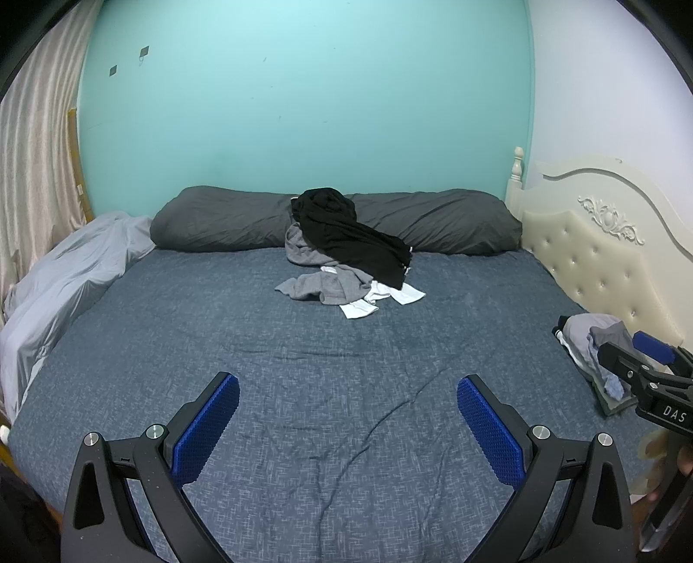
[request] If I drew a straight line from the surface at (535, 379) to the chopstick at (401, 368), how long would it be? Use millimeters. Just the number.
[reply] No chopstick in view.
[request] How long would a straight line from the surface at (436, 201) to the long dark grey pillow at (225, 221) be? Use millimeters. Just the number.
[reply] 967
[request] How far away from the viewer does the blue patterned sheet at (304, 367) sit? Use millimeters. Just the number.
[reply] 611
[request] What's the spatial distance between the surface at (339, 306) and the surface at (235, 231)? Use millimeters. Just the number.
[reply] 578
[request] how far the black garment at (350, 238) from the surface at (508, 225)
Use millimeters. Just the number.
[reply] 790
